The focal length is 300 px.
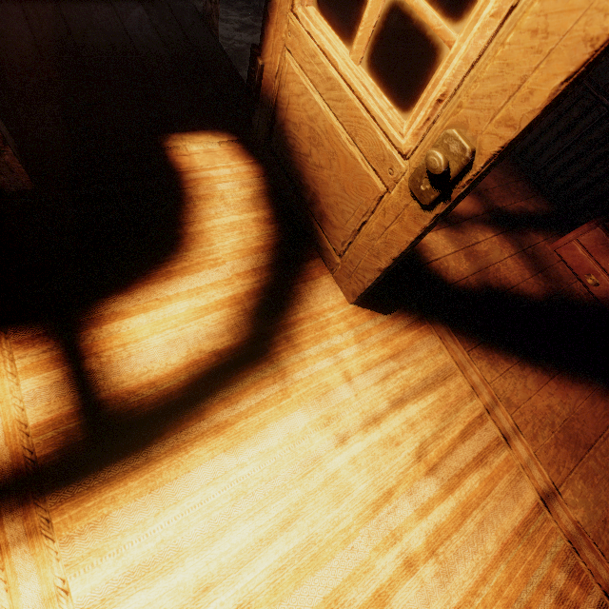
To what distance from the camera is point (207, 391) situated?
1578 millimetres

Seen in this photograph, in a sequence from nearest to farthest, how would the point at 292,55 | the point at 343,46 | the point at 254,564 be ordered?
the point at 254,564, the point at 343,46, the point at 292,55

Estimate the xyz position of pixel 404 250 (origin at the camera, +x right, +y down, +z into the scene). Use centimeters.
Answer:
(50, -27, 151)

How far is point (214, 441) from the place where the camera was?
4.89 ft

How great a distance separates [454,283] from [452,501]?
1.55 meters

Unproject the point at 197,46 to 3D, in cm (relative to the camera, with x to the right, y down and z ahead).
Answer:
(-100, -242, 285)

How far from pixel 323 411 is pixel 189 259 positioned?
3.96 feet

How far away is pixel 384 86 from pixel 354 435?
265 cm

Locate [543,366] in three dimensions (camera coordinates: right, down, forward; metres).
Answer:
(1.86, 0.48, 2.37)

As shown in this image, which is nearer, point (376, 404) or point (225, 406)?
point (225, 406)

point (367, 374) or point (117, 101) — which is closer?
point (367, 374)

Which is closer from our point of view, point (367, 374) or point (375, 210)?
point (375, 210)

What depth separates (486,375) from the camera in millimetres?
2178

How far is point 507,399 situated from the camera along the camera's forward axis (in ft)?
7.03

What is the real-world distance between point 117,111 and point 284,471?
267 cm

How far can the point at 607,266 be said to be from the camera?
9.02 ft

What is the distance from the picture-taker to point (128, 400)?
147cm

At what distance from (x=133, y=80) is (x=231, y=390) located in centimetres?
256

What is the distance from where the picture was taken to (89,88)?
7.37 ft

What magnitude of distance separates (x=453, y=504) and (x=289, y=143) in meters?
2.38

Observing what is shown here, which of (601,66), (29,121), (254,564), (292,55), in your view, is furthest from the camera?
(601,66)

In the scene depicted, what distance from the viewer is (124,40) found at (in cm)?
258

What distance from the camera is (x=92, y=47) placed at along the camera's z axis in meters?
2.44
